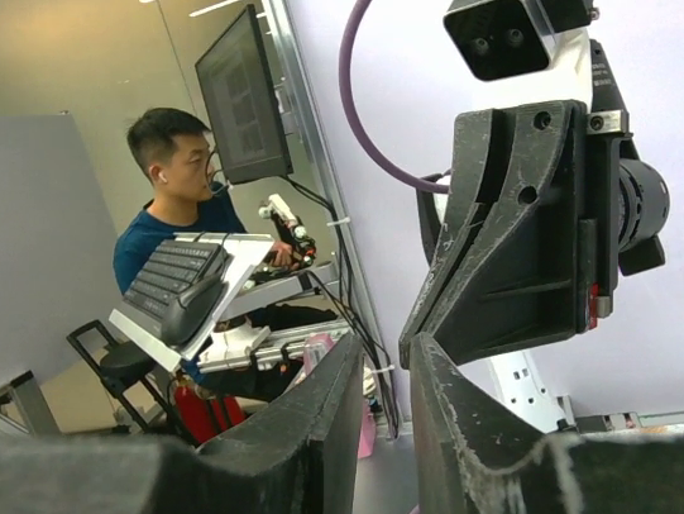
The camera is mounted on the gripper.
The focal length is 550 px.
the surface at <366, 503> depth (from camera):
772 millimeters
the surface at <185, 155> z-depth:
1700 millimeters
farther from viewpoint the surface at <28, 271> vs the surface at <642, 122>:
The surface at <28, 271>
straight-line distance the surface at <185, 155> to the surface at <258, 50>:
1080 millimeters
